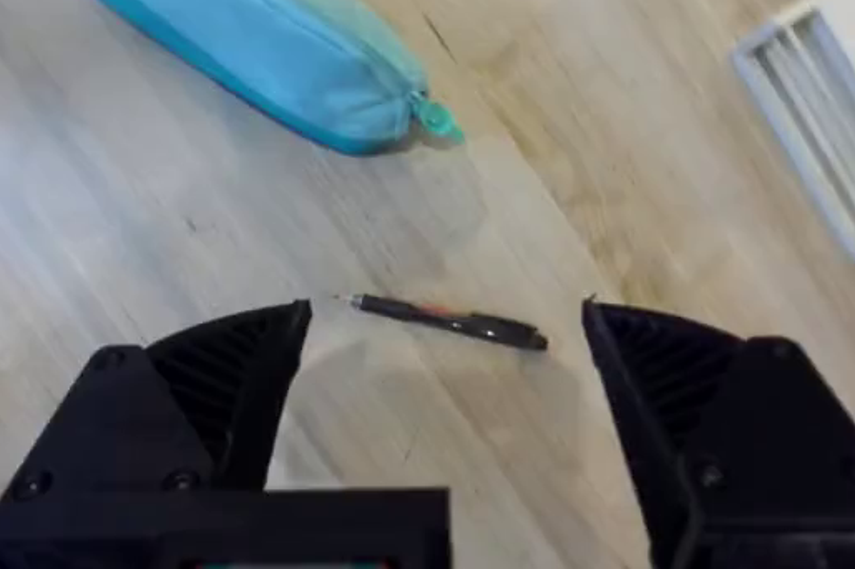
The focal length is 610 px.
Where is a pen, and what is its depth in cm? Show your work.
Position in the image: (449, 322)
Endpoints: (352, 295), (547, 341)
Span in the image = sqrt((547 - 352)^2 + (341 - 295)^2) = 200 px
True span: about 13.3 cm
Depth = focal length * true span / span in the image = 610 * 13.3 / 200 = 40.6 cm
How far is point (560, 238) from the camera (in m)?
0.425
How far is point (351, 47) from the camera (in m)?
0.325
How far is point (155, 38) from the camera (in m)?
0.385
